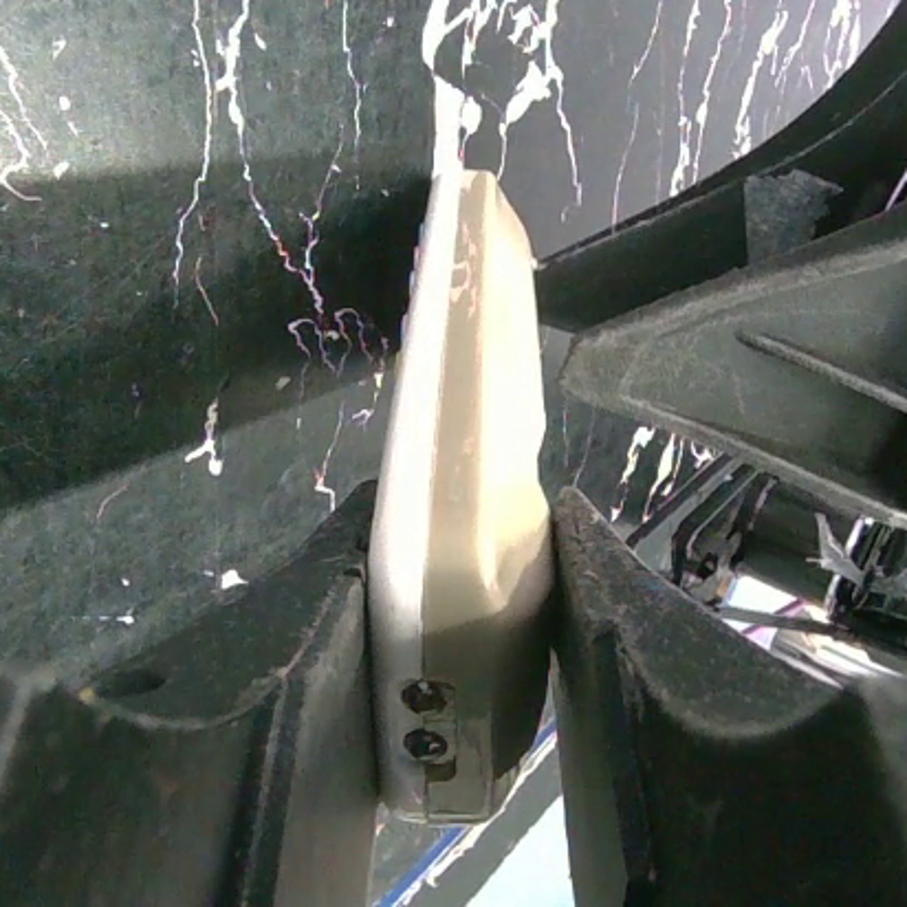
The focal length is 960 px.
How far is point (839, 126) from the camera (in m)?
0.211
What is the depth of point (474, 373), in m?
0.131
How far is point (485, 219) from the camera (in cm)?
17.5
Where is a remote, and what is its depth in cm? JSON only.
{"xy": [461, 492], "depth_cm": 10.9}
